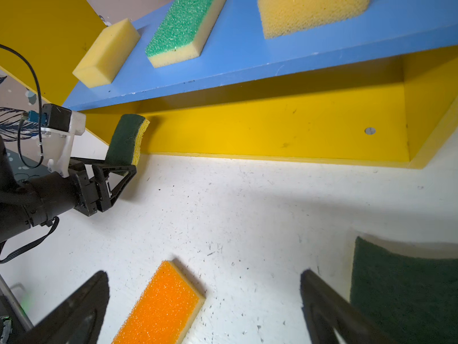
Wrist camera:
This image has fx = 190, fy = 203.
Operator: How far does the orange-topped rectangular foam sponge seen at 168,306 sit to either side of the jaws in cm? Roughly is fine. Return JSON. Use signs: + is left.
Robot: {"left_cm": 4}
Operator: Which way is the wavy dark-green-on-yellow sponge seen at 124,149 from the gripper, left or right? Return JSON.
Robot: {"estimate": "left"}
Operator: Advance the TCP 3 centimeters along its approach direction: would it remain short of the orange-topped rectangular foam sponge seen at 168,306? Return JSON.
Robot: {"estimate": true}
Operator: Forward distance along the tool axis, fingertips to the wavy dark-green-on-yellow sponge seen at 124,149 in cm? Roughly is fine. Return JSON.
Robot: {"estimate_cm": 28}
